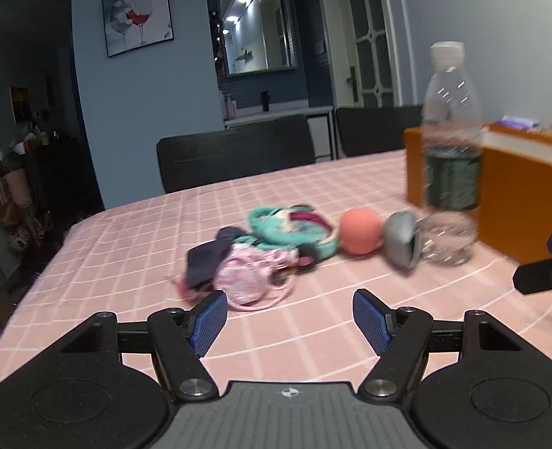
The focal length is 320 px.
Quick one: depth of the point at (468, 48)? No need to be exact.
Roughly 857 millimeters.
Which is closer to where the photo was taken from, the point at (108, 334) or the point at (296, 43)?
The point at (108, 334).
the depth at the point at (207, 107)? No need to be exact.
Roughly 1842 millimeters.
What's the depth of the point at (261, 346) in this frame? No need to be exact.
Roughly 236 millimeters.
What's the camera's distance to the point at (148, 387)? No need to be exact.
Roughly 56 millimeters.
